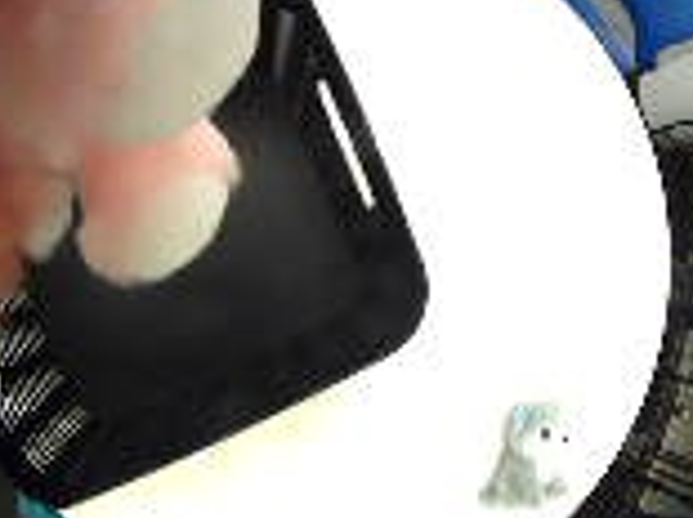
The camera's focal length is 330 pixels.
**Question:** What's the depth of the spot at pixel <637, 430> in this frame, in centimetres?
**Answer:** I'd say 141.7 centimetres.

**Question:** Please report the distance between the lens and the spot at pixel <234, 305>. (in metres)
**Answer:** It's 0.313 metres away.

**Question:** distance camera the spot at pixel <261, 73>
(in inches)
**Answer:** 12.5 inches.

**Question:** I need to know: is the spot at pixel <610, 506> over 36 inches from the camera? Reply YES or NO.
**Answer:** YES.

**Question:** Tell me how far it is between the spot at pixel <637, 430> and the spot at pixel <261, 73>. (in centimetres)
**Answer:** Looks like 250.6 centimetres.

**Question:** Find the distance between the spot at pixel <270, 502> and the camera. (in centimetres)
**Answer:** The camera is 32.0 centimetres from the spot at pixel <270, 502>.

